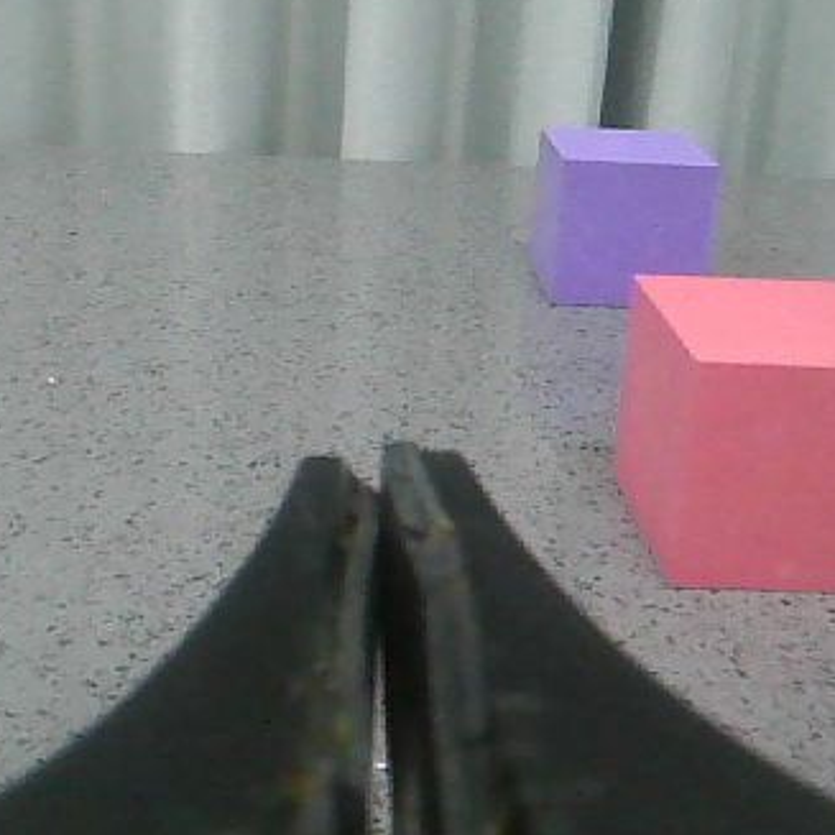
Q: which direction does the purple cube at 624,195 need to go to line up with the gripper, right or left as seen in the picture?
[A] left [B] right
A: A
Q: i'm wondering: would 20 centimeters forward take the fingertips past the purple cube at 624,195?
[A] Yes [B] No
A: B
